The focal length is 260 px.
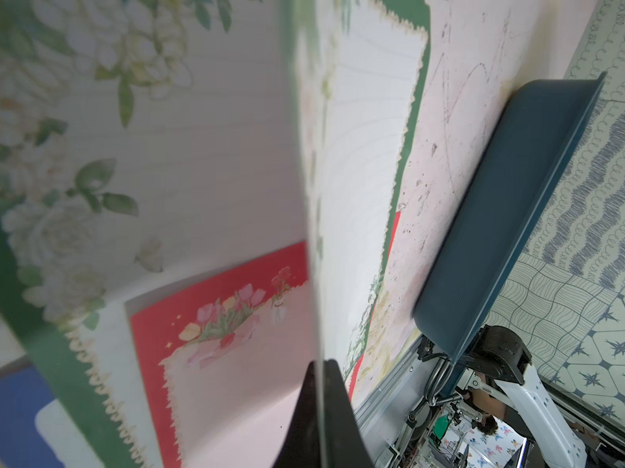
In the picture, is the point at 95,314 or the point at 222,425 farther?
the point at 222,425

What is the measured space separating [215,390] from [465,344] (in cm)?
29.4

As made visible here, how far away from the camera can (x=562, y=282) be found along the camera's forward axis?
63.5cm

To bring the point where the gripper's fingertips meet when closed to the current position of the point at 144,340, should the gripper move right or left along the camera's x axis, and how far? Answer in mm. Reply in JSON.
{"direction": "left", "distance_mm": 65}

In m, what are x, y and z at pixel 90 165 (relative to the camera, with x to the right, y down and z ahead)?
(-0.056, -0.016, 0.068)

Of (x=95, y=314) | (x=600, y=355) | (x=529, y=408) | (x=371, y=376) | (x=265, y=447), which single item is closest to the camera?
(x=95, y=314)

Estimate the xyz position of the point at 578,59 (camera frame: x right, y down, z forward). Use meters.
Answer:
(0.559, -0.342, 0.518)

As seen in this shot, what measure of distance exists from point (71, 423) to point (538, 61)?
0.499m

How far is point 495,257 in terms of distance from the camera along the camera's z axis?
27.8cm

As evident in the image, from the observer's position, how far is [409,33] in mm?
131

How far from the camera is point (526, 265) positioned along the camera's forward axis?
0.682 metres

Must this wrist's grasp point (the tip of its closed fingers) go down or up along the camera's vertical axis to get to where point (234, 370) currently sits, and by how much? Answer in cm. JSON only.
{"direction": "down", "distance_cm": 1.9}

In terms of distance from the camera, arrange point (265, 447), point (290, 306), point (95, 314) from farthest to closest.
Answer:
point (265, 447) > point (290, 306) > point (95, 314)

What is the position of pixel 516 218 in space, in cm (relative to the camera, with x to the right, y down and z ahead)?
(21.3, -1.6, 26.4)

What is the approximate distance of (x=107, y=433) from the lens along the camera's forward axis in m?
0.104

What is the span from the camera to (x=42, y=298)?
7.3 cm

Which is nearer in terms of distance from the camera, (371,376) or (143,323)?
(143,323)

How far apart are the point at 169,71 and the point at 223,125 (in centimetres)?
1.9

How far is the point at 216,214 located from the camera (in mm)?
98

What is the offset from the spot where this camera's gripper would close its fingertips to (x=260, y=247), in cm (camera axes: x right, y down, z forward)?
(-2.7, -4.3, 2.2)

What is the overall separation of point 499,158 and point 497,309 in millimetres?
665

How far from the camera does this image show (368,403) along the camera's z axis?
1.311ft

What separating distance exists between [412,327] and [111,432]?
0.386 metres

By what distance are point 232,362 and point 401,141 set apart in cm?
15.7

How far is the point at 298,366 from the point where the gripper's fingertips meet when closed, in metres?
0.102

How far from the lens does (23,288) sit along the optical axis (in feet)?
0.229
